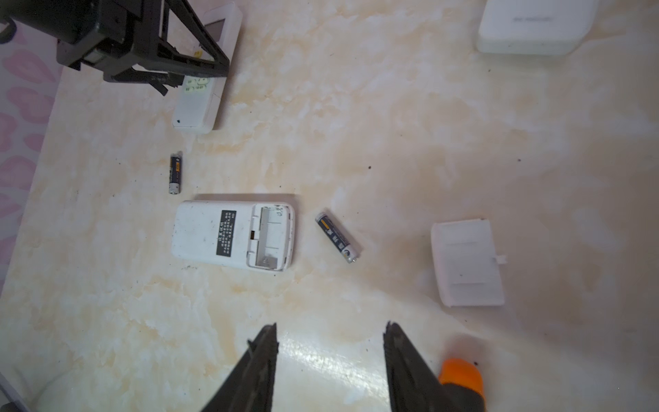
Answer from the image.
I'd like the distance from the camera to the surface at column 588, row 119. Use m. Digits only. Answer: 0.134
depth of the emptied remote at column 232, row 233
Use m. Digits only. Answer: 0.198
What's the depth to the surface at column 324, row 51 (m)? Digits only. Answer: 0.210
Checking: how far is the orange screwdriver handle at column 462, row 373 from my camera right now (m)? Digits only. Answer: 0.125
Report the depth value at the surface at column 257, row 289. Use m. Digits only. Answer: 0.202
What depth would a depth sensor at the camera report for the surface at column 256, row 167 (m)? Digits only. Answer: 0.222
Which object has the greater depth, the surface at column 386, row 76 or the surface at column 556, row 241? Answer: surface at column 386, row 76
Distance from the emptied remote at column 232, row 233 to the orange screwdriver handle at column 462, row 373 (m)? Digits only. Answer: 0.182
